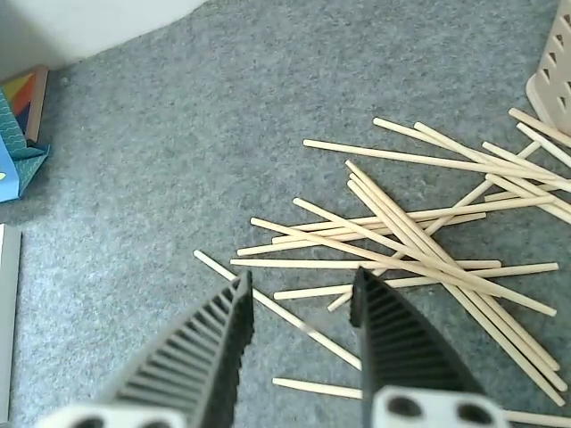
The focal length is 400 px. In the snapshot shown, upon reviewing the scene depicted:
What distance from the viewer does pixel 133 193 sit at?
0.401 meters

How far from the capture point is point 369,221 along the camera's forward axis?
0.308 m

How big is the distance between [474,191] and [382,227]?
0.070 meters

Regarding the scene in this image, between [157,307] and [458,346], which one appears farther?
[157,307]

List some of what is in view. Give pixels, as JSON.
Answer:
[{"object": "colourful box", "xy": [22, 116]}]

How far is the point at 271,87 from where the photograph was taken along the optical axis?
15.72 inches

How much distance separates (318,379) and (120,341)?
173 mm

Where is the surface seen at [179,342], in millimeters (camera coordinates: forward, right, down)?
(97, -25, 31)

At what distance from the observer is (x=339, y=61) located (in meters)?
0.387

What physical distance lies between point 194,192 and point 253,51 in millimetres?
167

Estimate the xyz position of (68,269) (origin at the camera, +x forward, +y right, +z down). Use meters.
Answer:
(0.389, -0.207, 0.053)

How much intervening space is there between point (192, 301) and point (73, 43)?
362mm

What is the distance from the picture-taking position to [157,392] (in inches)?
3.23

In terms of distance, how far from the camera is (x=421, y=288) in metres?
0.287

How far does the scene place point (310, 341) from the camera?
296mm

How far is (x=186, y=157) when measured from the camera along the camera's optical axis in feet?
1.307

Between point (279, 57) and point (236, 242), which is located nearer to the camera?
point (236, 242)

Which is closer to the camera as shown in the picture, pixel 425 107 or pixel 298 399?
pixel 298 399
